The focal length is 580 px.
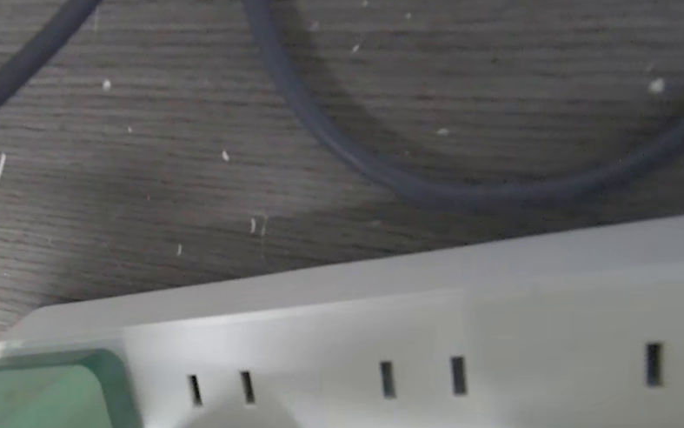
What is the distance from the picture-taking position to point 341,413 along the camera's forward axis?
0.119 metres

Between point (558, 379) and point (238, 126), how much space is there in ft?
0.267

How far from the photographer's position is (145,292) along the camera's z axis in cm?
14.4

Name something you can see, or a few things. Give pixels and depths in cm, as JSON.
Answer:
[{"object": "power strip", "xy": [554, 369], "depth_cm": 11.3}]

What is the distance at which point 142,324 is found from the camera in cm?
12.2

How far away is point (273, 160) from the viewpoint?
0.140m

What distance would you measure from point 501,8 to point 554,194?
0.034m

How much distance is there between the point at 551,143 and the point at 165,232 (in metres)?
0.086

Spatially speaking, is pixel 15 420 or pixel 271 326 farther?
pixel 271 326

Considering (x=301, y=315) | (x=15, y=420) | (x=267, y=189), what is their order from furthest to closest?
(x=267, y=189), (x=301, y=315), (x=15, y=420)

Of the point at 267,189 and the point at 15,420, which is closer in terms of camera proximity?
the point at 15,420

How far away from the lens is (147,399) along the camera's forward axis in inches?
4.89

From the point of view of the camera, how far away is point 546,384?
114 mm

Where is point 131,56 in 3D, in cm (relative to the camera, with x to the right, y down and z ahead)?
(-5.0, -3.5, 14.0)

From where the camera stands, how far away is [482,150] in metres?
0.135

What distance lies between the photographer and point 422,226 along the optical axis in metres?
0.138

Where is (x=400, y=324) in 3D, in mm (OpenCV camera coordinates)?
(10, 20, 114)

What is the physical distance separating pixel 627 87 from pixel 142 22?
0.098 metres
